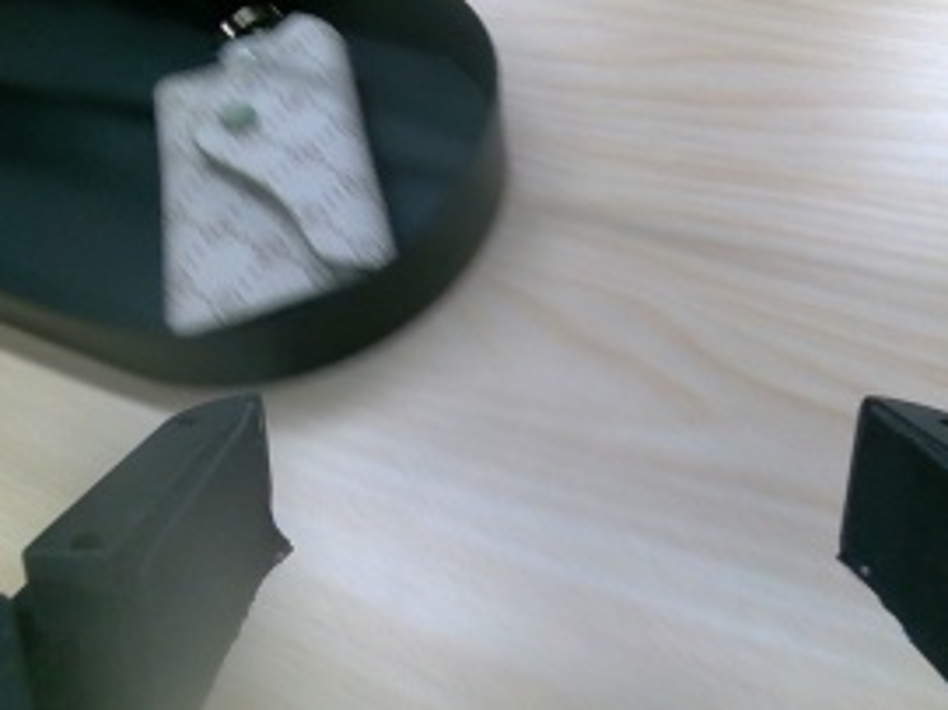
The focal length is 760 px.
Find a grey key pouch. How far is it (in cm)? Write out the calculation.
Position in the image: (267, 169)
Opposite edges: (163, 195), (370, 143)
Size in pixels = sqrt((370 - 163)**2 + (195 - 143)**2) = 213 px
Physical size ~ 6.2 cm
Depth = focal length * physical size / size in pixels = 760 * 6.2 / 213 = 22.1 cm
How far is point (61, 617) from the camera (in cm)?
6.4
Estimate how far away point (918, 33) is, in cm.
24.5
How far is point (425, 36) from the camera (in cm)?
25.8
